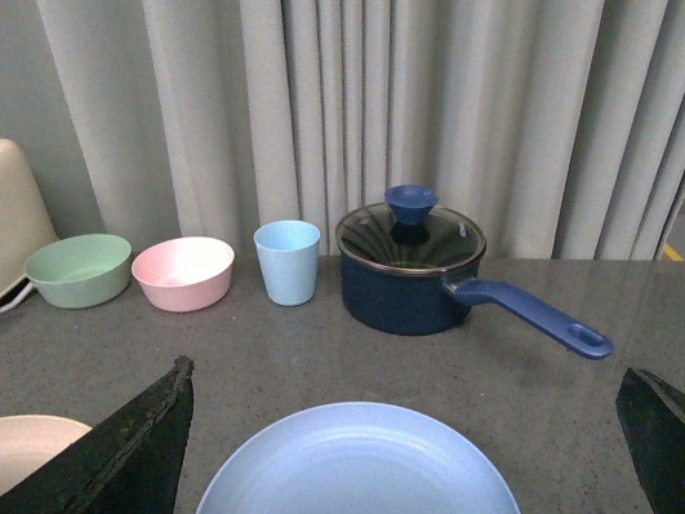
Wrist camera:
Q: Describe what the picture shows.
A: A dark blue pot with a glass lid, a light blue cup, green and pink bowls and some plates sit on a grey table in front of pale curtains, with dark gripper fingers at the edges.
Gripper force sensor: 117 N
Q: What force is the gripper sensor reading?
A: The gripper force sensor reads 117 N.
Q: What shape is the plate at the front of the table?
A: Round
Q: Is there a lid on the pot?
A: Yes, there is
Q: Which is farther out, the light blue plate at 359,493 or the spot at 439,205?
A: the spot at 439,205
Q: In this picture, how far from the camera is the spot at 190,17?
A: around 0.569m
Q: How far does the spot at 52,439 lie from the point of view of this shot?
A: around 0.409m
